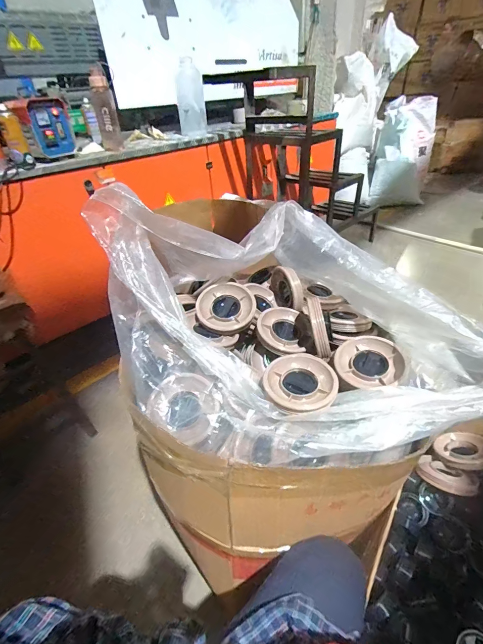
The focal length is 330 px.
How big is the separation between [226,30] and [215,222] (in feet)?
3.34

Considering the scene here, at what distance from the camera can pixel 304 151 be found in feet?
4.99

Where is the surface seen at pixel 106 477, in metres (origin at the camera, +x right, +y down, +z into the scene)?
(-0.457, 0.527, 1.102)

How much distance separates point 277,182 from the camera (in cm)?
200.7

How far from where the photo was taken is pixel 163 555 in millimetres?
888

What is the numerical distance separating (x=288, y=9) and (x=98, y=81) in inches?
54.52

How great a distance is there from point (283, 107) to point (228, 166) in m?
0.75

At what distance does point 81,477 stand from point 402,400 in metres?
1.13

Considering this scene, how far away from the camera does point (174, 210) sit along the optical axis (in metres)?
1.57

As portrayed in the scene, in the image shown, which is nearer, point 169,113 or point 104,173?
point 104,173

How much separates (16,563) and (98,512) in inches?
13.29

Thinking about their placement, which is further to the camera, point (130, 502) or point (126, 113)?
point (126, 113)

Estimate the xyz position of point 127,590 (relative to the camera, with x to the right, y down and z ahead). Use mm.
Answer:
(-297, 697, 846)

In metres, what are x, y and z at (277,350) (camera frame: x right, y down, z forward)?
(0.072, 0.058, 0.659)

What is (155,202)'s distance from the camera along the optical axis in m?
1.59

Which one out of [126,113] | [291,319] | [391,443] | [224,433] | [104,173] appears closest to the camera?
[391,443]

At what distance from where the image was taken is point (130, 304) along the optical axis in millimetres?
663

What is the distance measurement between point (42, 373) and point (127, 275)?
1277 millimetres

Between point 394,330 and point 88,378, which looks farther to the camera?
point 88,378

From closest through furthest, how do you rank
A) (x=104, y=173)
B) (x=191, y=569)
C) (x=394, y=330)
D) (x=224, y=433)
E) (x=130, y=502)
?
1. (x=224, y=433)
2. (x=394, y=330)
3. (x=191, y=569)
4. (x=130, y=502)
5. (x=104, y=173)

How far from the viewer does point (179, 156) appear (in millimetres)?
1516

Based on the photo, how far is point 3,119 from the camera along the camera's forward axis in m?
1.00

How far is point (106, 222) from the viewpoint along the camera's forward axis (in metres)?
0.58
